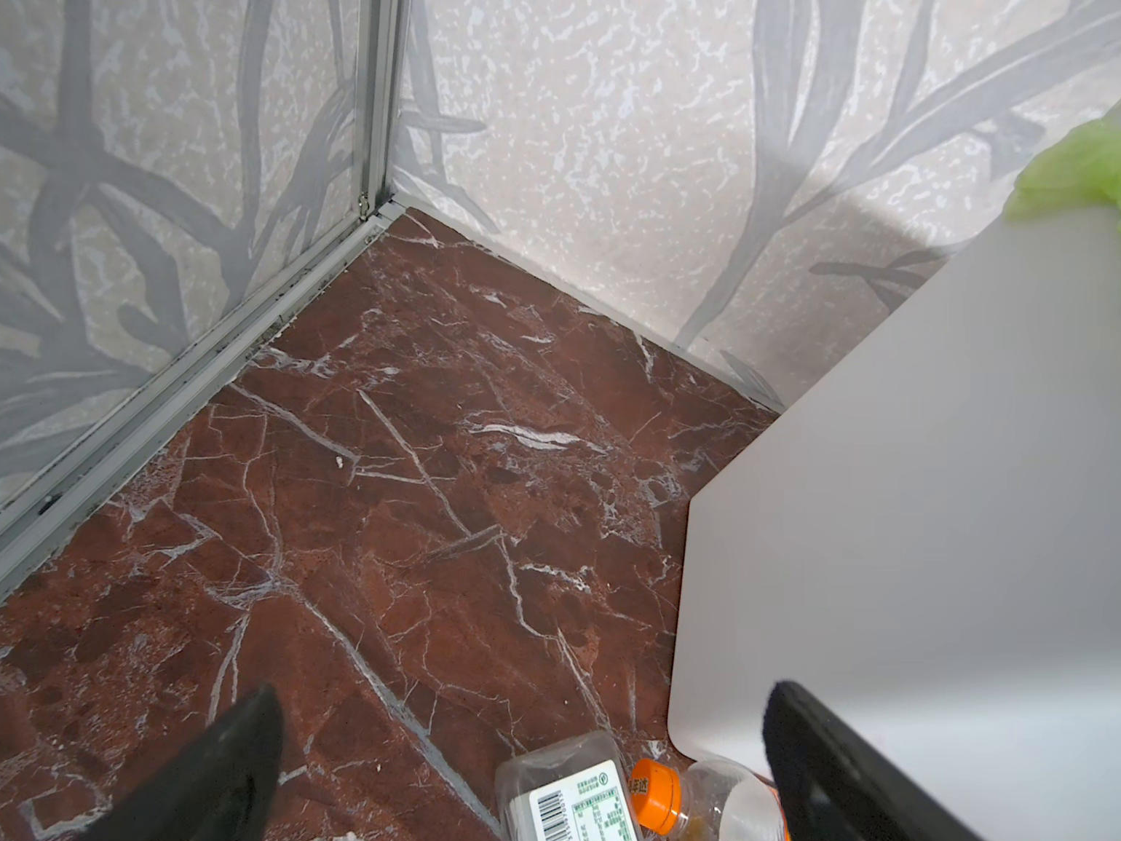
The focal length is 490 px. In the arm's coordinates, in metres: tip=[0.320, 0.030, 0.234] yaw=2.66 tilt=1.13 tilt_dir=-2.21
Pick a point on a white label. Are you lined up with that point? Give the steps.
White label: pixel (583, 826)
Spot straight below the gripper: (385, 788)
Error right in the image ≈ 0.096 m
Error up in the image ≈ -0.016 m
Image right, in the arm's axes = (cos(yaw), sin(yaw)) = (cos(2.66), sin(2.66)) = (-0.886, 0.463)
Image up, in the arm's axes = (-sin(yaw), cos(yaw)) = (-0.463, -0.886)
Move = error right * image right + error up * image up = 0.096 * (-0.886, 0.463) + (-0.016) * (-0.463, -0.886) = (-0.078, 0.059) m
Goal = tip + move = (0.320, 0.030) + (-0.078, 0.059) = (0.242, 0.089) m
Distance to move = sqrt((-0.078)^2 + 0.059^2) = 0.098 m
Lined up (within 0.02 m)? 0.098 >= 0.02, so no
